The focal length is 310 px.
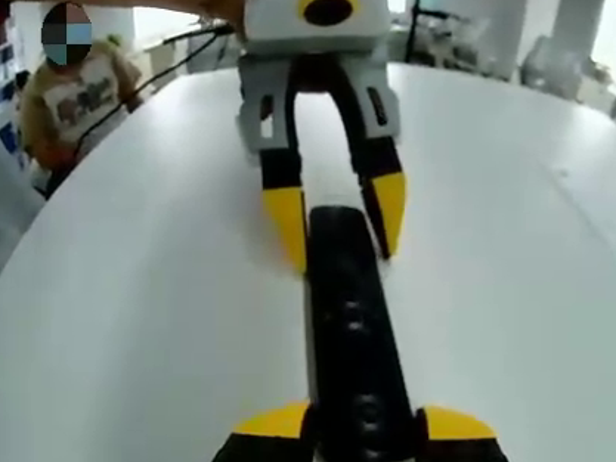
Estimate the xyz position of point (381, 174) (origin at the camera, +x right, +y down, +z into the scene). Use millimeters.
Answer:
(40, -31, 168)

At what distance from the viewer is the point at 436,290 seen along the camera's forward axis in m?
0.164

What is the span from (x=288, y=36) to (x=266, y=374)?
16.8 centimetres

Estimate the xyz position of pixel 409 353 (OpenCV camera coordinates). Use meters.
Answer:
(0.048, 0.060, 0.137)

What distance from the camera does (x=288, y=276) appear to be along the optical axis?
178mm

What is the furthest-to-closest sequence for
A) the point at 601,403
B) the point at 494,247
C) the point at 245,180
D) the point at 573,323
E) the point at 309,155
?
the point at 309,155, the point at 245,180, the point at 494,247, the point at 573,323, the point at 601,403

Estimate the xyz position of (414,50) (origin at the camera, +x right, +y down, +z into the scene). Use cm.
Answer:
(64.2, -120.8, 172.8)

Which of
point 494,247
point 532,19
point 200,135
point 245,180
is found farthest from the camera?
point 532,19

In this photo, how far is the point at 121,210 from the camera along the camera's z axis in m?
0.244

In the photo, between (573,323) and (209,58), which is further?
(209,58)

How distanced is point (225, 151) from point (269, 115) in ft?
0.455

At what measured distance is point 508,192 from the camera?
0.234 metres

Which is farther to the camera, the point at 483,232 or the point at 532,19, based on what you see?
the point at 532,19

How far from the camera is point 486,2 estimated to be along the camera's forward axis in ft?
5.675

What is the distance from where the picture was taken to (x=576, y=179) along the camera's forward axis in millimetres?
258

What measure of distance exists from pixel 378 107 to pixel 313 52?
0.051 m

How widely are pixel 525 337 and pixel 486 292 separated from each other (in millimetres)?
36

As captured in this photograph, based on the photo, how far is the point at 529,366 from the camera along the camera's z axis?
0.396 ft

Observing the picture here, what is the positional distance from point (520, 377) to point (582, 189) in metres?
0.262

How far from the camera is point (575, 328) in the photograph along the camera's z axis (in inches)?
5.15

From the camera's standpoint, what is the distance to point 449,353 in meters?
0.134

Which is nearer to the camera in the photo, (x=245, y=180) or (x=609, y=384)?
(x=609, y=384)

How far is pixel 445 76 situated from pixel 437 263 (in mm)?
551
